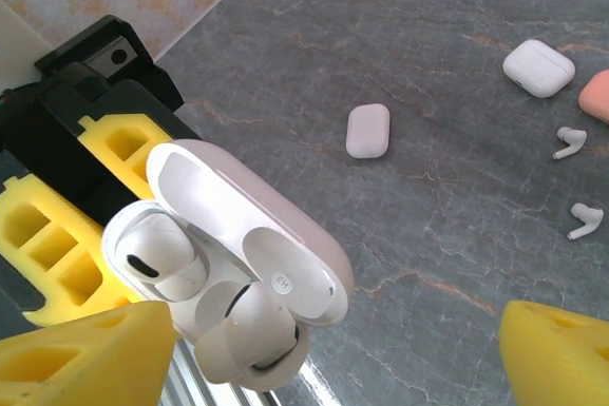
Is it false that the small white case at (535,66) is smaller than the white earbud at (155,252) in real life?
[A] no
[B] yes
[B] yes
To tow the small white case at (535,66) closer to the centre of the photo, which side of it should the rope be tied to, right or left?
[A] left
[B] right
[A] left
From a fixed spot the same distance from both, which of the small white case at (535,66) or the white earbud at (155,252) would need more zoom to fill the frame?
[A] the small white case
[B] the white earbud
[B] the white earbud
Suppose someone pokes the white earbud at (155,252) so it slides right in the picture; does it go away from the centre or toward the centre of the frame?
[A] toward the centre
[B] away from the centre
[A] toward the centre
